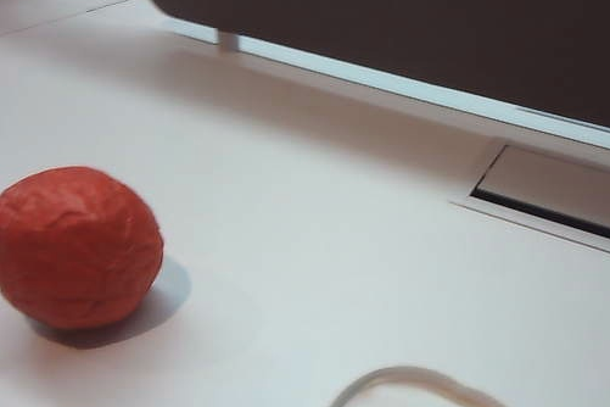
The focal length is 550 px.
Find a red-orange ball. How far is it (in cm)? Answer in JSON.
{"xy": [72, 243], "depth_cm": 23.2}
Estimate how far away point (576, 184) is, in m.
0.42
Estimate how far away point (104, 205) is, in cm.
24.1
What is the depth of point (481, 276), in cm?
32.5
